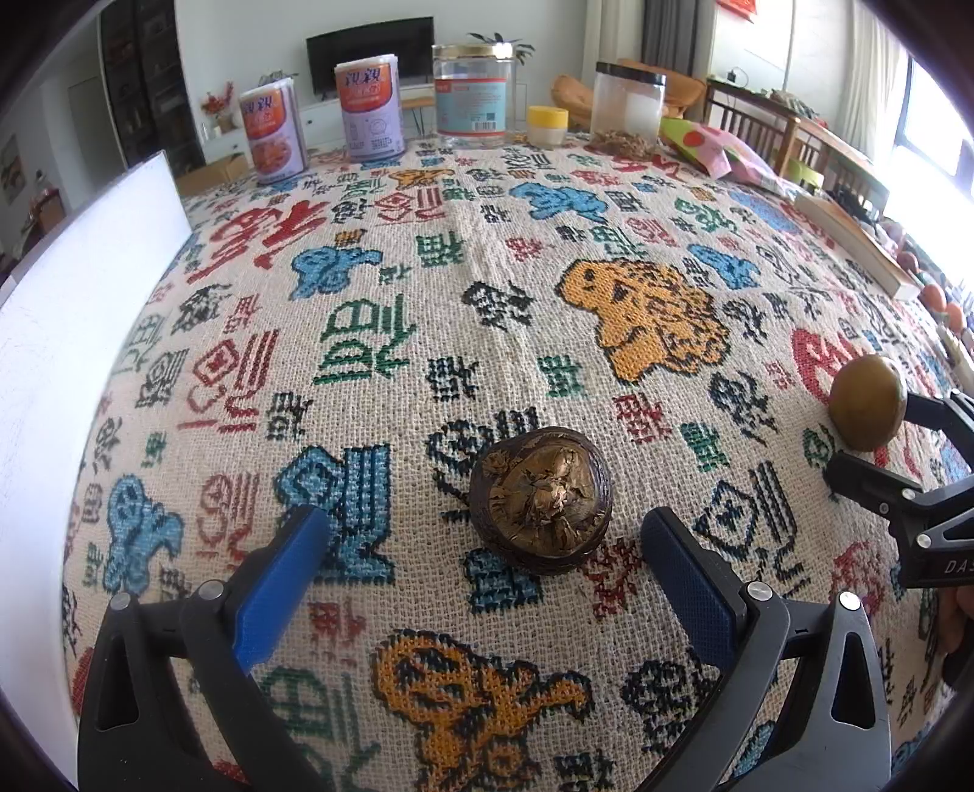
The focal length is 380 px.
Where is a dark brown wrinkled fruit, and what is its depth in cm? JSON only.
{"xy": [540, 501], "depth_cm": 8.5}
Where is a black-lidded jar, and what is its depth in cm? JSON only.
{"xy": [629, 104], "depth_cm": 30.2}
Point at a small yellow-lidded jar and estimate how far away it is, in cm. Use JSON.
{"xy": [546, 127], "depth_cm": 32.8}
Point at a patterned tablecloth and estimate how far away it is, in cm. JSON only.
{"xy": [427, 293], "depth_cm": 18.1}
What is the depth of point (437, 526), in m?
0.11
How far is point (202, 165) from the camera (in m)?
1.79
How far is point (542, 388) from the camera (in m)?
0.14
